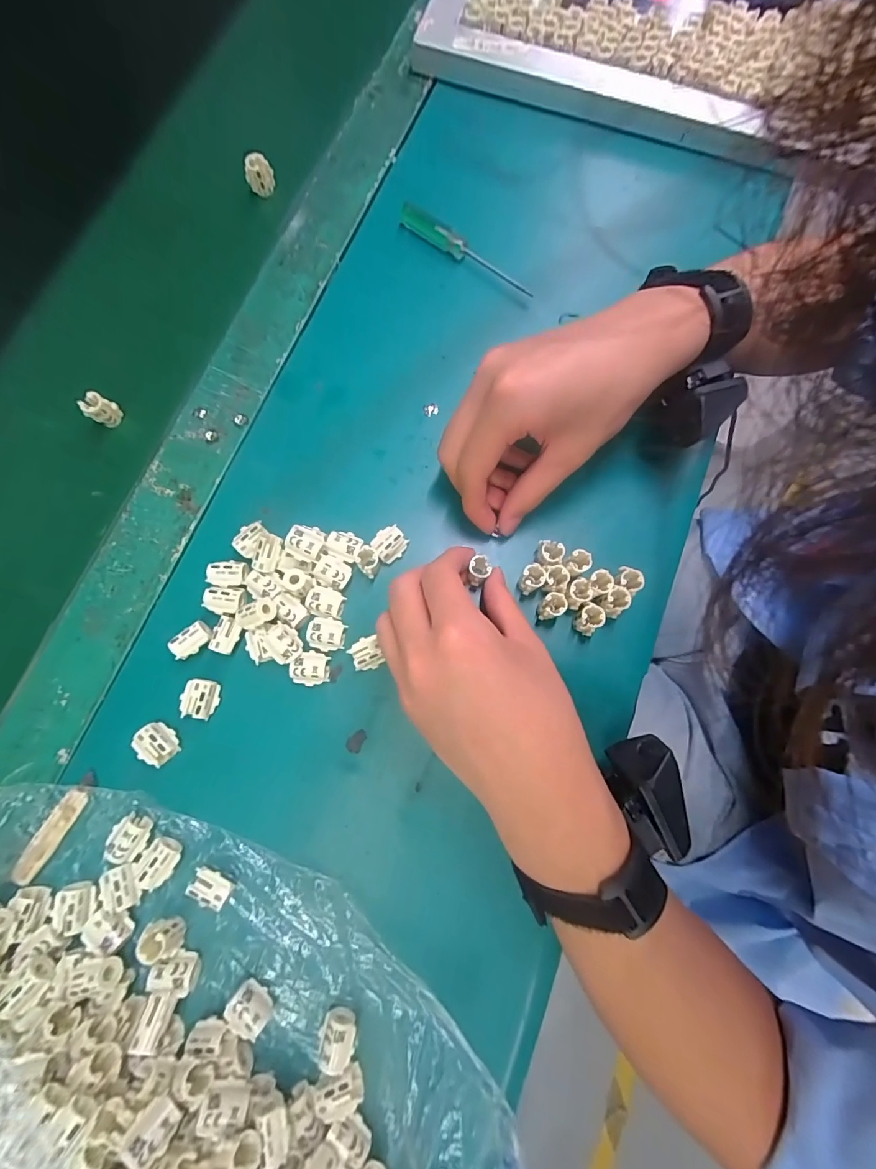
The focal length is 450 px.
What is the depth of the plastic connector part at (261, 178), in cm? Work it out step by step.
Opposite edges: (255, 151), (263, 198)
Actual size ≈ 3.7 cm
Apparent size = √((263 − 255)² + (198 − 151)²) = 48 px
Distance = focal length × actual size / apparent size = 450 × 3.7 / 48 = 34.7 cm
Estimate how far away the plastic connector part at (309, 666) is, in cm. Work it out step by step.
Opposite edges: (288, 668), (329, 668)
Actual size ≈ 2.5 cm
Apparent size = 329 − 288 = 41 px
Distance = focal length × actual size / apparent size = 450 × 2.5 / 41 = 27.4 cm
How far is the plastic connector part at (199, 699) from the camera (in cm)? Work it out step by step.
Opposite edges: (200, 678), (200, 721)
Actual size ≈ 2.5 cm
Apparent size = 721 − 678 = 43 px
Distance = focal length × actual size / apparent size = 450 × 2.5 / 43 = 26.2 cm
